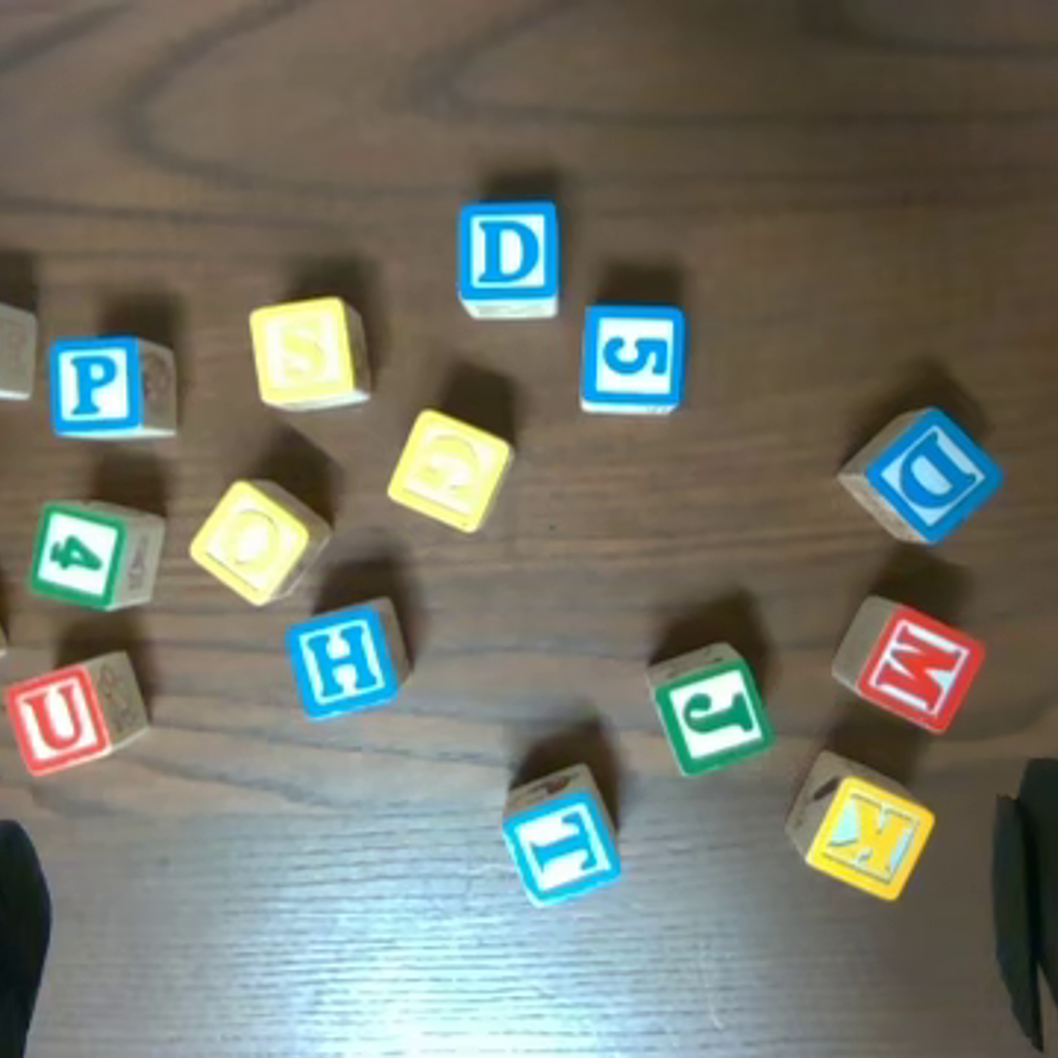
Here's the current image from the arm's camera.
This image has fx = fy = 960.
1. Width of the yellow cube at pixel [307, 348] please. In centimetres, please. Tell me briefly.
The span of the yellow cube at pixel [307, 348] from edge to edge is 3.5 cm.
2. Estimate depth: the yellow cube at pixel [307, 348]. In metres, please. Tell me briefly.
The yellow cube at pixel [307, 348] has a depth from the camera of 0.300 m.
